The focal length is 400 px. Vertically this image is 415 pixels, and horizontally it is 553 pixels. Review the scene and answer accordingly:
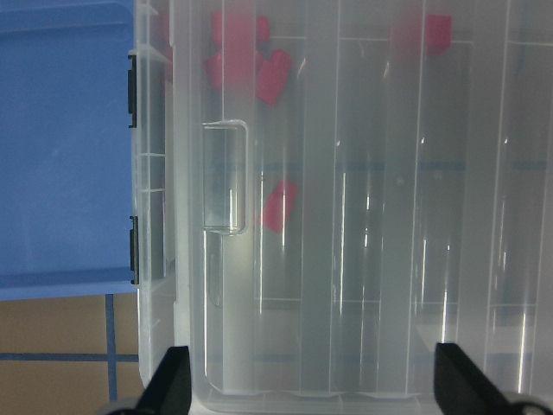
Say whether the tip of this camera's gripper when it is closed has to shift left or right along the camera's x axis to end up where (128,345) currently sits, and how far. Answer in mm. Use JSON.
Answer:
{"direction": "left", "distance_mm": 196}

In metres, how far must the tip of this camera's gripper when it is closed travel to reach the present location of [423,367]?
0.141

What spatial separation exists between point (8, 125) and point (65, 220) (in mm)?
125

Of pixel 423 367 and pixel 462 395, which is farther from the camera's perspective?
pixel 423 367

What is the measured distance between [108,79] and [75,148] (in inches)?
3.47

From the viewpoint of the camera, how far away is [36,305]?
0.481m

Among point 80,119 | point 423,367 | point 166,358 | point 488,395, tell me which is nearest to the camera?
point 488,395

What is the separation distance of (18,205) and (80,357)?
0.648ft

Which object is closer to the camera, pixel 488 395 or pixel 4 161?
pixel 488 395

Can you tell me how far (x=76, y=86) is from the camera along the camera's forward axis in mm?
454

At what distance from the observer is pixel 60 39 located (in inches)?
17.70

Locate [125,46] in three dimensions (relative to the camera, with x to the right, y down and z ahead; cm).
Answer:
(-17.4, -18.0, 44.9)

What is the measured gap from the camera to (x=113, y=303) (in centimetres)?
47.8

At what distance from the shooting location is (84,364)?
0.488m

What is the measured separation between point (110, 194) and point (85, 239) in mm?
60

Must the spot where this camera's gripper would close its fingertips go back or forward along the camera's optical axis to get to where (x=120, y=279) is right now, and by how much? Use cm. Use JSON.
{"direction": "forward", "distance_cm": 29.8}

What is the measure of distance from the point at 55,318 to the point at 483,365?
0.463m

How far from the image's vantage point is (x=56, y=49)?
1.479ft

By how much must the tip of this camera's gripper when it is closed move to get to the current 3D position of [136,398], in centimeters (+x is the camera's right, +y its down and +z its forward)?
(-18.5, 17.3, 32.1)

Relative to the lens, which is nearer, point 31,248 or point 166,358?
point 166,358

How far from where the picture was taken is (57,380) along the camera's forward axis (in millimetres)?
491

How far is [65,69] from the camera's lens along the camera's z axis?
0.453 metres

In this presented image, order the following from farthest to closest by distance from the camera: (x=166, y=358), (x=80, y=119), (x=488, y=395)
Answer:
(x=80, y=119) > (x=166, y=358) > (x=488, y=395)

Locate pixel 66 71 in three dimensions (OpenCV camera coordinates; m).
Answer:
(-0.243, -0.154, 0.453)

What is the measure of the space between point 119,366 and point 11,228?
0.683 feet

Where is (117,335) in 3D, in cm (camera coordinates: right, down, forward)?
(-19.6, 15.5, 48.3)

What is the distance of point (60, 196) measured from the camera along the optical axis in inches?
18.35
